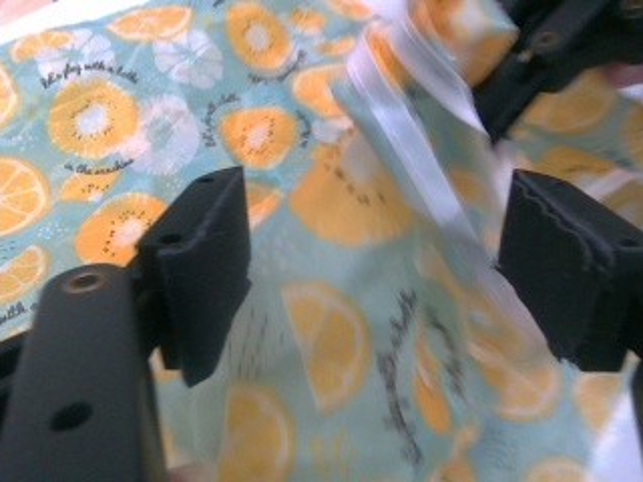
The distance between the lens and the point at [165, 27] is 10.8 inches.
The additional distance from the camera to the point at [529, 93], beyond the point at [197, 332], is 1.8 inches.
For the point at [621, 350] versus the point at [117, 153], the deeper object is the point at [117, 153].
